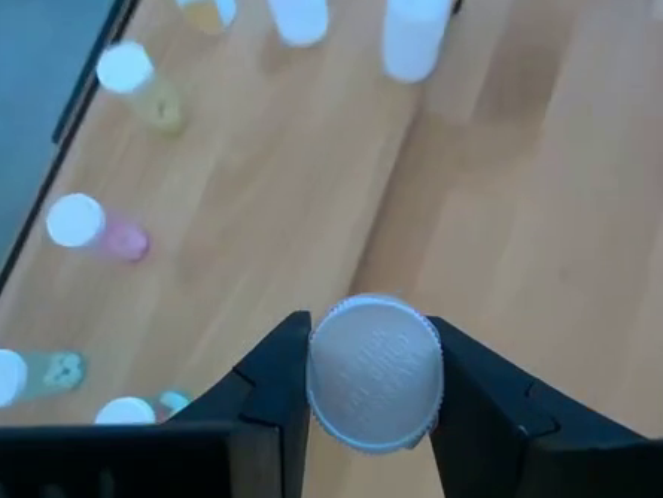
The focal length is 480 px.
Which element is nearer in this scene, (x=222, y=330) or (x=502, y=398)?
(x=502, y=398)

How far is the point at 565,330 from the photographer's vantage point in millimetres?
312

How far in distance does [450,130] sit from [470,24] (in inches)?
3.29

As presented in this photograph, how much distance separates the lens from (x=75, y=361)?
10.78 inches

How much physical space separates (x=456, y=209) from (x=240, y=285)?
0.154m

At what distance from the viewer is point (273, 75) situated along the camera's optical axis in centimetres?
30.3

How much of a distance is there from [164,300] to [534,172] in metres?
0.256

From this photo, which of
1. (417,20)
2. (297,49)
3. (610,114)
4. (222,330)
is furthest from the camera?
(610,114)

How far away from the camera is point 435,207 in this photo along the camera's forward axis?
0.330m

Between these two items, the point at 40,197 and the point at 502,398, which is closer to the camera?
the point at 502,398

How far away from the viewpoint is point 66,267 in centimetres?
28.8

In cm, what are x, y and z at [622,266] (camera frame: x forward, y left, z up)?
(31.7, -19.2, -1.1)

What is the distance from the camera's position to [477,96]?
343 mm

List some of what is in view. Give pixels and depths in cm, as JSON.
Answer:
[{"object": "cap", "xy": [313, 385], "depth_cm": 7.4}]

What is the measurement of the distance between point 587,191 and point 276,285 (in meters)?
0.219

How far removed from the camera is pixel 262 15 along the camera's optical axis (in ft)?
1.014

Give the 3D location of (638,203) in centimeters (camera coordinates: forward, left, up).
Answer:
(32.3, -20.7, 3.1)

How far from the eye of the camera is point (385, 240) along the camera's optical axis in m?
0.328
